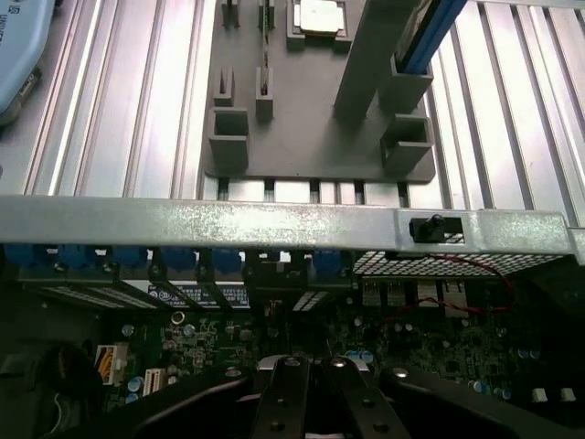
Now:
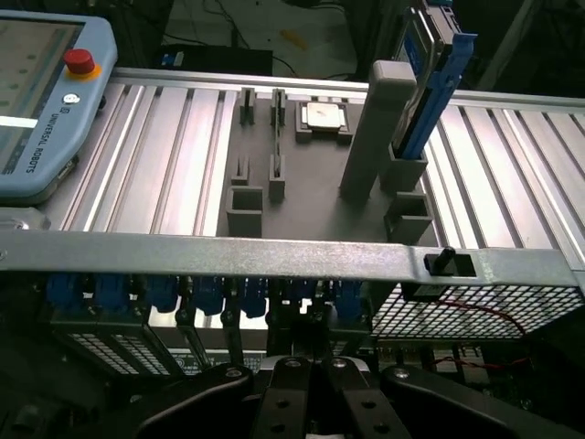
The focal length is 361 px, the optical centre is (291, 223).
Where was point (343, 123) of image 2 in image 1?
[341, 25]
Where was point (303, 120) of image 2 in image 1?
[296, 22]
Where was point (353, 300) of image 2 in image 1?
[332, 257]
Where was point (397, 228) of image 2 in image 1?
[392, 154]
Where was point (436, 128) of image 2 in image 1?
[448, 31]
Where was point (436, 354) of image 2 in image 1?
[420, 290]
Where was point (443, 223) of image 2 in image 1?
[443, 145]
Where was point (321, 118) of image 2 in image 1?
[316, 19]
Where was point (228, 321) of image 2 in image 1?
[202, 276]
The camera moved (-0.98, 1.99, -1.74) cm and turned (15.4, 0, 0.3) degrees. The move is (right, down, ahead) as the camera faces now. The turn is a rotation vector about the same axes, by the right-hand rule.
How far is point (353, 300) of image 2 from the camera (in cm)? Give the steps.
Same point in image 1: (332, 257)
Lens distortion: small
With the camera's turn undone = (332, 257) rotated by (-15.4, 0, -0.3) degrees = (335, 360)
Disparity in y = 360 − 300 = 60 px
Pixels from centre = 360 − 223 = 137 px
Depth = (focal length × move down − pixels from centre × move ahead) / disparity = (361 × 1.99 − 137 × (-1.74)) / 60 = (718.39 − (-238.38)) / 60 = 956.77 / 60 = 15.9 cm
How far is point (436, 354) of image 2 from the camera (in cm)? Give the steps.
Same point in image 1: (420, 290)
Lens distortion: small
With the camera's turn undone = (420, 290) rotated by (-15.4, 0, -0.3) degrees = (433, 398)
Disparity in y = 398 − 354 = 44 px
Pixels from centre = 398 − 223 = 175 px
Depth = (focal length × move down − pixels from centre × move ahead) / disparity = (361 × 1.99 − 175 × (-1.74)) / 44 = (718.39 − (-304.5)) / 44 = 1022.89 / 44 = 23.2 cm
